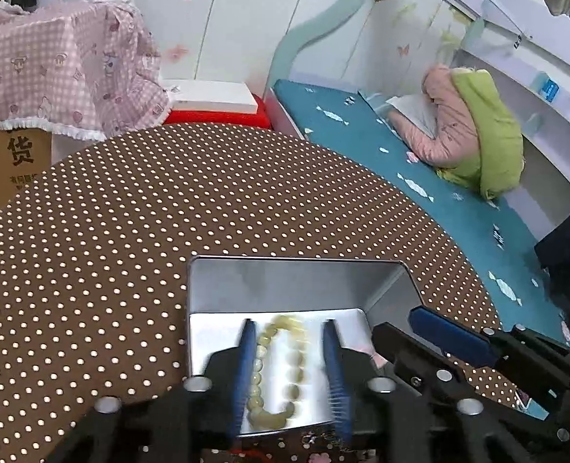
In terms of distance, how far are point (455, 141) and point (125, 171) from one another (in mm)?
1258

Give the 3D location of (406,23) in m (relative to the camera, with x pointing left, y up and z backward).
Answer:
(-0.681, 1.208, -1.303)

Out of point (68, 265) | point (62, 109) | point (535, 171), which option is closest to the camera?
point (68, 265)

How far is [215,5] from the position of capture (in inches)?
42.08

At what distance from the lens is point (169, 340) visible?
0.18m

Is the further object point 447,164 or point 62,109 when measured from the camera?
point 447,164

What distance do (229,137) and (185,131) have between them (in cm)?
6.0

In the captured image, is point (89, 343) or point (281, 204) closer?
point (89, 343)

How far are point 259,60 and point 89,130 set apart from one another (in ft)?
3.39

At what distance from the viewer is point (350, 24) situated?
1.28 metres

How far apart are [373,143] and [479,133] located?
490 mm

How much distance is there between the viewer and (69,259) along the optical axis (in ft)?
0.65

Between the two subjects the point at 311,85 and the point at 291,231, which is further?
the point at 311,85

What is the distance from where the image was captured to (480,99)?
1.04m

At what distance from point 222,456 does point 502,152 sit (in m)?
1.43

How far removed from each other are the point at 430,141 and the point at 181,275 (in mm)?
1302

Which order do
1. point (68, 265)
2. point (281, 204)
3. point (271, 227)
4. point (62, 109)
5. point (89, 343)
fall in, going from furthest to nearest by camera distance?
point (62, 109) → point (281, 204) → point (271, 227) → point (68, 265) → point (89, 343)

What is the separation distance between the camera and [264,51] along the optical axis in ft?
4.35

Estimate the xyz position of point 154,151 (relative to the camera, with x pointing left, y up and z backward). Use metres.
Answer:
(0.153, 0.097, -0.321)

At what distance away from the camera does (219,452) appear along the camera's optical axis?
13.9cm

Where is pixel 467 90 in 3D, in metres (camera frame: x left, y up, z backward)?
(-0.816, 0.657, -1.058)

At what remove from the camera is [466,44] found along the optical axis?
139.6 centimetres

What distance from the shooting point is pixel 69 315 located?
0.548ft
